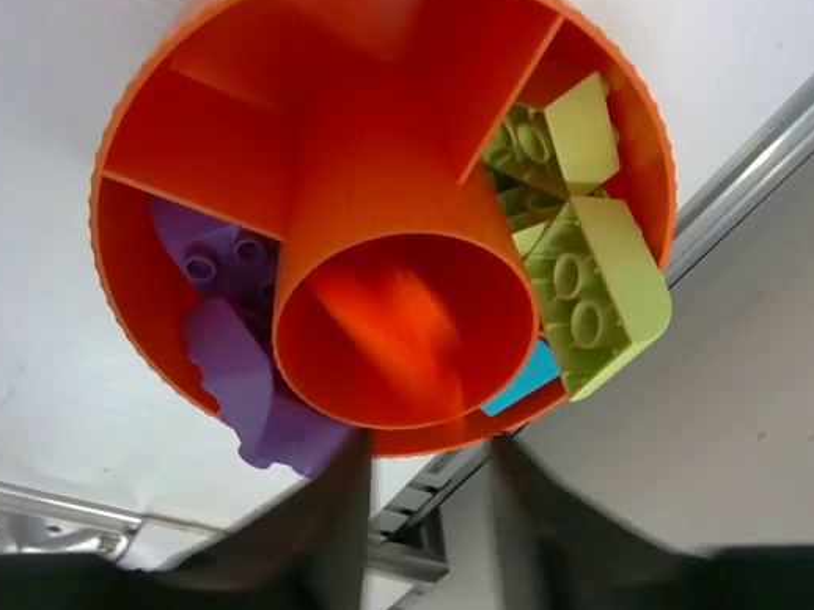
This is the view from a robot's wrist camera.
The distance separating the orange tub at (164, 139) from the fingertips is 0.096 m.
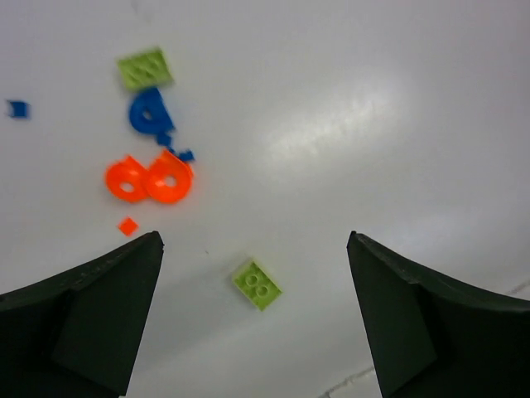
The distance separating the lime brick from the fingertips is 0.205 m.
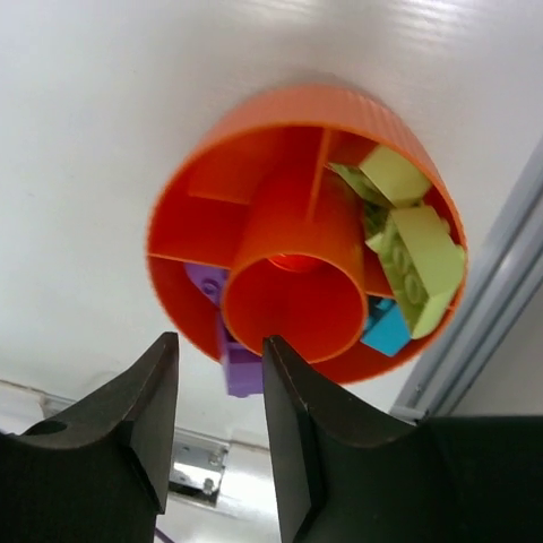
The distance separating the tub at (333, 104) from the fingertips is 0.113 m.
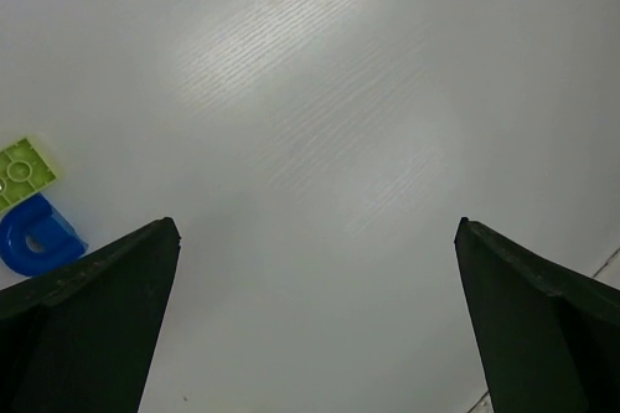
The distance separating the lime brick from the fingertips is 0.237 m.
